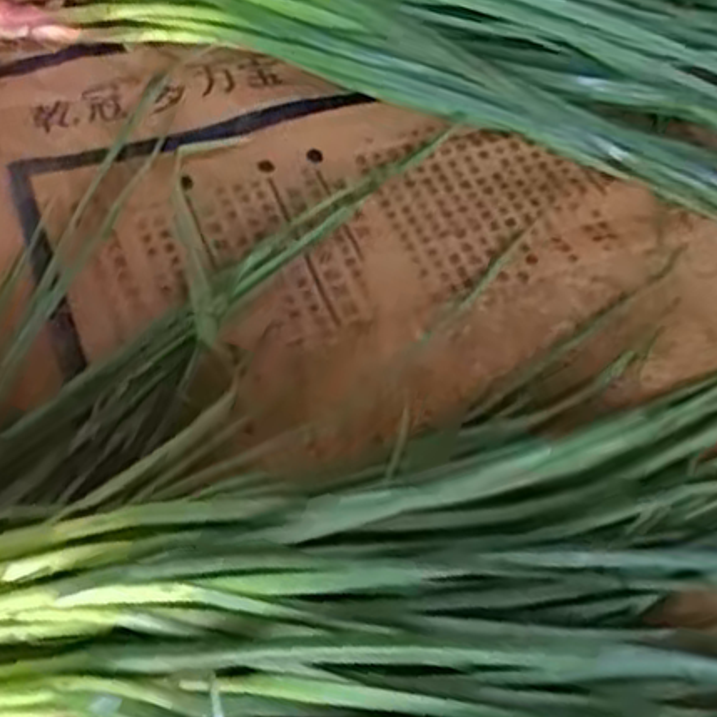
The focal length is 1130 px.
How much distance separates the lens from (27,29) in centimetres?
66.3

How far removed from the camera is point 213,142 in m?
0.648

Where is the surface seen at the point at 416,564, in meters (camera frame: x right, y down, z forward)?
(0.021, 0.076, 0.452)

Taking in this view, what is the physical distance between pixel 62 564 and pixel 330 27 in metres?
0.390

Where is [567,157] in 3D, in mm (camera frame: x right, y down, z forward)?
(124, -120, 677)

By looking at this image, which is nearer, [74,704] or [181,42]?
[74,704]

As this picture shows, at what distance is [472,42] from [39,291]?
0.296 m

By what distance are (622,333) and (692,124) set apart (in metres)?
0.160

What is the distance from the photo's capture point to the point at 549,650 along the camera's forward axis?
451 millimetres

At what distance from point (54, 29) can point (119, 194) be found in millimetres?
130

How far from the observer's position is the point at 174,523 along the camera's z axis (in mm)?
421

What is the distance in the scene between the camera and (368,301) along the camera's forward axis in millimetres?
612

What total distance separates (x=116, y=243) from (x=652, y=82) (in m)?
0.326

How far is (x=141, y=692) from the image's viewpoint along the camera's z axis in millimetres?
382

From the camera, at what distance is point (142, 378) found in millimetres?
542

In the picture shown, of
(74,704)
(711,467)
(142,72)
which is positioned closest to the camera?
(74,704)

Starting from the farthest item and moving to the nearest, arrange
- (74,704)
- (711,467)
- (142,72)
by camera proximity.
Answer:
(142,72)
(711,467)
(74,704)

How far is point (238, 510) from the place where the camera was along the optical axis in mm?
436

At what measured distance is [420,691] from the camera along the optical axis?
1.420ft

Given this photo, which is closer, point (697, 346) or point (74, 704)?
point (74, 704)

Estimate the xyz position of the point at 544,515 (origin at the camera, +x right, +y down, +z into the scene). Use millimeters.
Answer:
(81, 68, 531)

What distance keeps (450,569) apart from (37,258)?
0.274m

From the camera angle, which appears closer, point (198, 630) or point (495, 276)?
point (198, 630)
